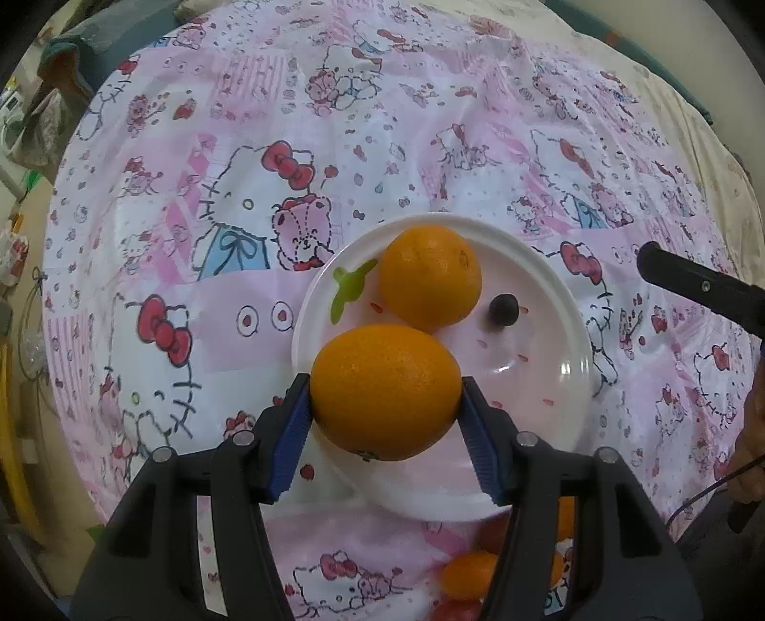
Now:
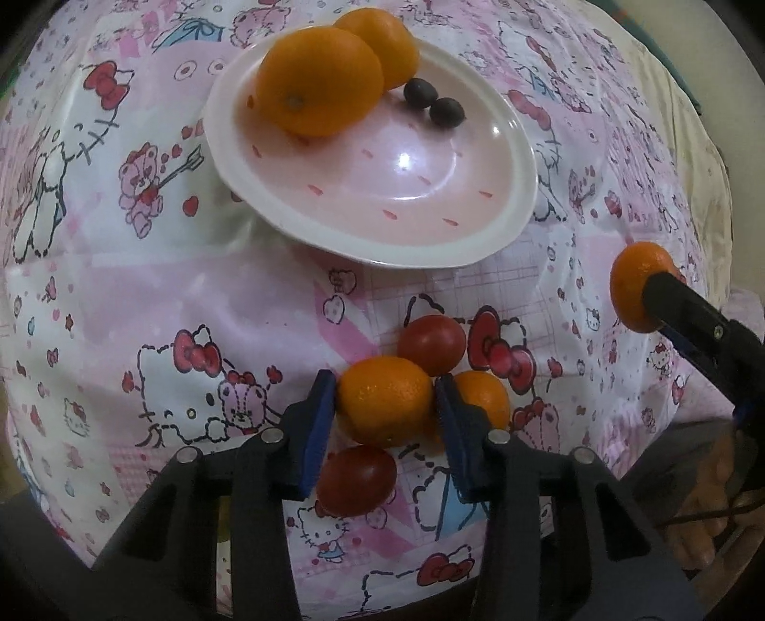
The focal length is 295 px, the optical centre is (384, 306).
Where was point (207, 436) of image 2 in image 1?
[350, 607]
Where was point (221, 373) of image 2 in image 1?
[358, 574]
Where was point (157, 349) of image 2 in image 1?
[308, 569]
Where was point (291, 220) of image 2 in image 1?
[404, 501]
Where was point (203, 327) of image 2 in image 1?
[341, 552]
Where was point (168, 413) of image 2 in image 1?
[322, 601]
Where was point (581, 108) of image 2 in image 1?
[623, 219]
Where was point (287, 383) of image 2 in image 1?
[405, 573]
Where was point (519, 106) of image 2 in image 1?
[571, 263]
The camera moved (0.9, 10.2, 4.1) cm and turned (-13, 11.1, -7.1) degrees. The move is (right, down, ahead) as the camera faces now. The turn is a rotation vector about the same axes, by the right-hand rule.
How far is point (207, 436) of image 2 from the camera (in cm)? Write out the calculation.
In image 1: (350, 607)
Lens distortion: too large to triangulate
Depth ≈ 10.4 cm
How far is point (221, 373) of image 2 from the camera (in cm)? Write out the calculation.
In image 1: (358, 574)
Lens distortion: too large to triangulate
Depth ≈ 11.1 cm
